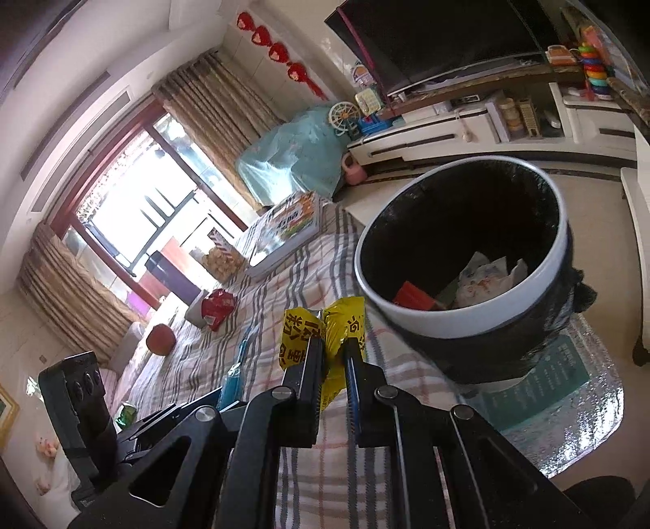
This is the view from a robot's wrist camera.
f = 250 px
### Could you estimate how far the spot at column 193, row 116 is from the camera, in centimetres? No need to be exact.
Approximately 188 cm.

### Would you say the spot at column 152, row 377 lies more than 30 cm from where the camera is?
yes

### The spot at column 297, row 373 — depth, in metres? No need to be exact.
That's 0.09 m.

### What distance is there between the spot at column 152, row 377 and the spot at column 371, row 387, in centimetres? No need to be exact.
About 70 cm, straight-line.

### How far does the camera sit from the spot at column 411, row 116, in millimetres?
1178 mm, roughly.

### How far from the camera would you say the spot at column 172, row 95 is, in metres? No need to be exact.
Depth: 1.67 m.

